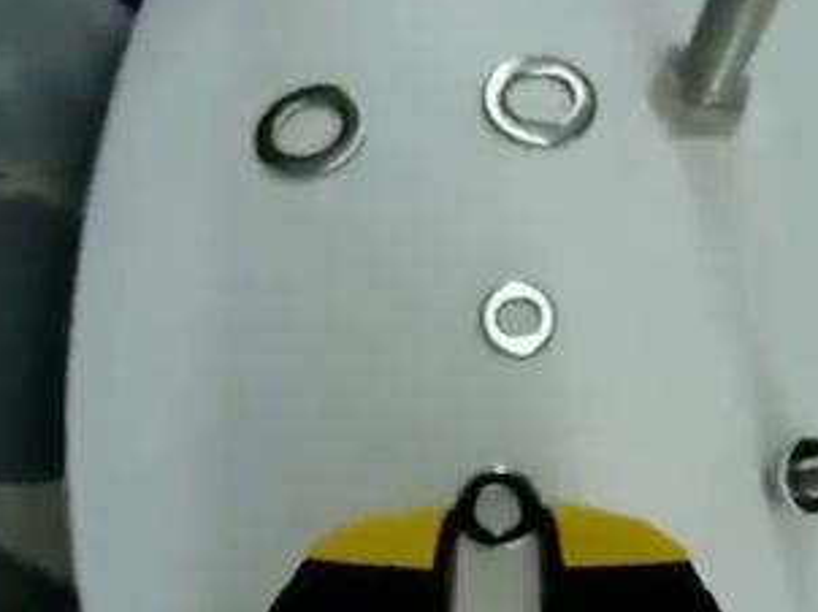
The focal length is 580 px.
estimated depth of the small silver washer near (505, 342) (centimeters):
14.3
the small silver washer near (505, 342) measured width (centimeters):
1.8
